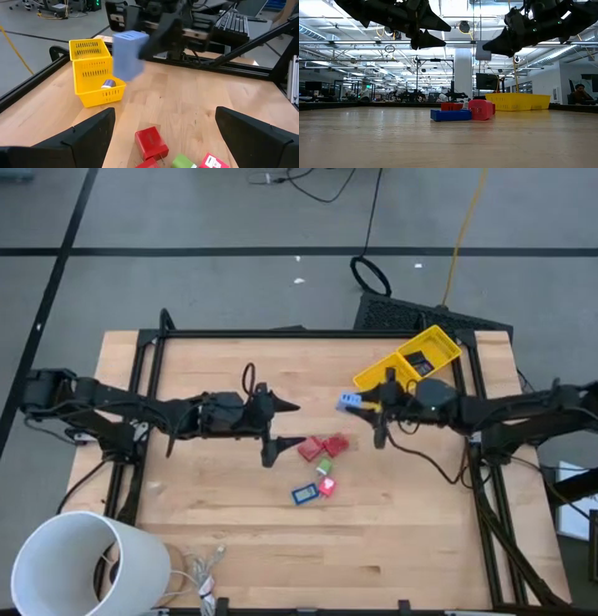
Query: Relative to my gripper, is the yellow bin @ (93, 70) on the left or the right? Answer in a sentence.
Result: In this image, the yellow bin @ (93, 70) sits on the gripper's left.
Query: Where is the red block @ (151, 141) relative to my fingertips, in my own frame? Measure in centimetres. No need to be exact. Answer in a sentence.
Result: The gripper-frame move from the fingertips to the red block @ (151, 141) is 1 cm left, 14 cm down and 13 cm forward.
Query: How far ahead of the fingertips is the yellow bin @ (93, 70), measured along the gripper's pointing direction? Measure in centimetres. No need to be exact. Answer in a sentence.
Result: The gripper's remaining advance to be level with the yellow bin @ (93, 70) is 34 cm.
